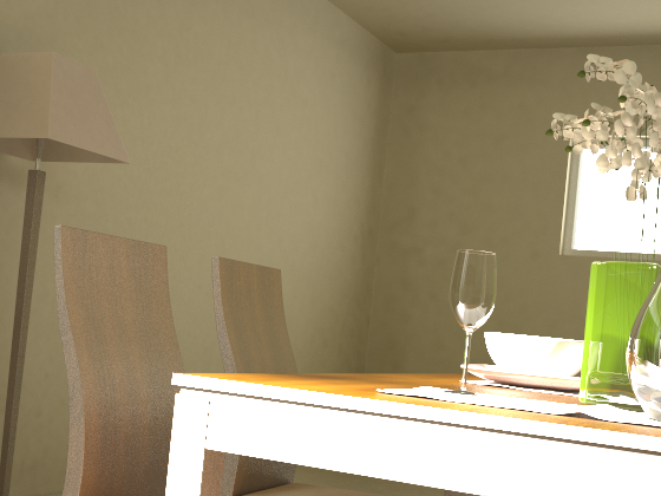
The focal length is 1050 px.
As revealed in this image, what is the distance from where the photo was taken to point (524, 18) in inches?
273

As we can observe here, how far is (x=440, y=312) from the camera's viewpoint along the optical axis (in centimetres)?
769

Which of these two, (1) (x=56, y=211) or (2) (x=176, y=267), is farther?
(2) (x=176, y=267)

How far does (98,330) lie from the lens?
196cm

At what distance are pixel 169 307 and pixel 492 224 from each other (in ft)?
18.4

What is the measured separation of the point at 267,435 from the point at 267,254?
4928 mm

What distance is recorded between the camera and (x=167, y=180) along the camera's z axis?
5338 millimetres

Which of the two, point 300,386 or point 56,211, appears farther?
point 56,211

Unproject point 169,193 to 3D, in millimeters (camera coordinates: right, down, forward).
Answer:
(-828, -281, 5363)

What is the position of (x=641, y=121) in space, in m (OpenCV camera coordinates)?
(0.53, -0.22, 1.83)

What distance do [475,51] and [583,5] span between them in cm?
132

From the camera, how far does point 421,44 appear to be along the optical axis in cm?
777

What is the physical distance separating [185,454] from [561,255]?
616cm

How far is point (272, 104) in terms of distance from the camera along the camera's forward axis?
249 inches

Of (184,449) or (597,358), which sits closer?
(184,449)

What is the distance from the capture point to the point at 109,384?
1933 mm

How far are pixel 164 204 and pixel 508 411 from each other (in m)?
4.07

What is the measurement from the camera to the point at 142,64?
5.09 m

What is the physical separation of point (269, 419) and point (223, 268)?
3.41ft

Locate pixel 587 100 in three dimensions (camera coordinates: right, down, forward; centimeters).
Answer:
(178, -102, 743)

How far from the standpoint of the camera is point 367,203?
25.4ft

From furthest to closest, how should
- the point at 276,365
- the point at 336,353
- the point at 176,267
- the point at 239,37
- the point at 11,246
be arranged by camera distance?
1. the point at 336,353
2. the point at 239,37
3. the point at 176,267
4. the point at 11,246
5. the point at 276,365

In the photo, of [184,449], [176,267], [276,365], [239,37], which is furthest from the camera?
[239,37]
